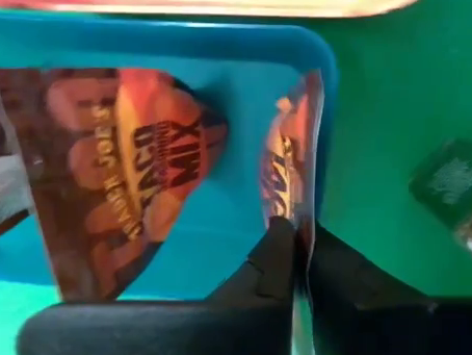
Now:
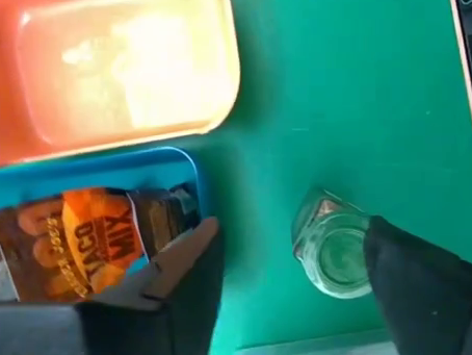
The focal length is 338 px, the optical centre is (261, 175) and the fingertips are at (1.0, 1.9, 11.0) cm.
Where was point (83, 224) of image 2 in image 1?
[144, 127]
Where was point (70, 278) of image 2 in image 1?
[119, 209]
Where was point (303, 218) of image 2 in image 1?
[466, 184]
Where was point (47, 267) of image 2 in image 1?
[88, 187]
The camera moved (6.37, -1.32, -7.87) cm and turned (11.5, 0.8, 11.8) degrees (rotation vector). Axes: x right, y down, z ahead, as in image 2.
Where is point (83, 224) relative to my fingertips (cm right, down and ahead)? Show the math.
Match in image 1: (144, 127)
Lens distortion: small
Without the rotation = (144, 127) rotated by (-11.5, -0.8, -11.8) degrees = (138, 220)
Parallax in x = 138 - 83 = 55 px
Pixels from centre = 138 - 261 = -123 px
Depth = (focal length × move right - pixels from centre × move ahead) / parallax = (338 × 6.37 - (-123) × (-7.87)) / 55 = (2153.06 - 968.01) / 55 = 1185.05 / 55 = 21.5 cm
Right of the camera = (x - centre x) × depth / focal length = (83 - 261) × 21.5 / 338 = -11.3 cm
Down from the camera = (y - centre y) × depth / focal length = (224 - 175) × 21.5 / 338 = 3.1 cm
Offset = (right, down, depth) - fingertips = (-11.3, 3.1, 21.5) - (1.0, 1.9, 11.0) = (-12.3, 1.2, 10.5) cm
Between the fingers? no
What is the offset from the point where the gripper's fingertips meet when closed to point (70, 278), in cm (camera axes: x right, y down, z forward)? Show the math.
Match in image 1: (119, 209)
Lens distortion: small
Without the rotation = (119, 209) rotated by (-11.5, -0.8, -11.8) degrees = (124, 311)
Parallax in x = 124 - 70 = 54 px
Pixels from centre = 124 - 261 = -137 px
Depth = (focal length × move right - pixels from centre × move ahead) / parallax = (338 × 6.37 - (-137) × (-7.87)) / 54 = (2153.06 - 1078.19) / 54 = 1074.87 / 54 = 19.9 cm
Right of the camera ≈ -11.5 cm
Down from the camera ≈ 6.1 cm
Offset = (right, down, depth) - fingertips = (-11.5, 6.1, 19.9) - (1.0, 1.9, 11.0) = (-12.5, 4.2, 8.9) cm
Between the fingers? no
